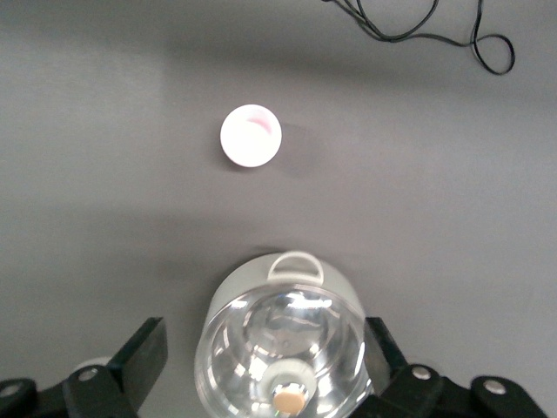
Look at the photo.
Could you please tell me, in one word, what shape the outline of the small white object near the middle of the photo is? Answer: Round
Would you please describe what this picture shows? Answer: A robot gripper's black jaws are on either side of a pale object with a clear, shiny, rounded front, with a small white object and a black cable on a plain grey surface.
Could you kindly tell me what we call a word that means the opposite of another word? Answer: An antonym
Is the point at (226, 39) nearer than 70 centimetres to the camera or not? Answer: Yes
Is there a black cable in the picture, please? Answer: Yes, at the top right.
